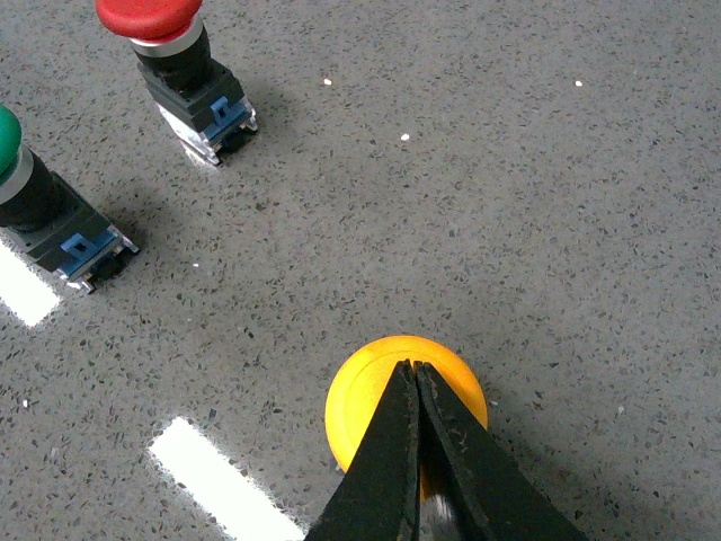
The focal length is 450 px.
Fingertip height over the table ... 82 mm
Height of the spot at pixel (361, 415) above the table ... 76 mm
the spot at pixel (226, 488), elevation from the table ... 0 mm
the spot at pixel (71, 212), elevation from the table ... 40 mm
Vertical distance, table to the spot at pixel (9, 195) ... 61 mm
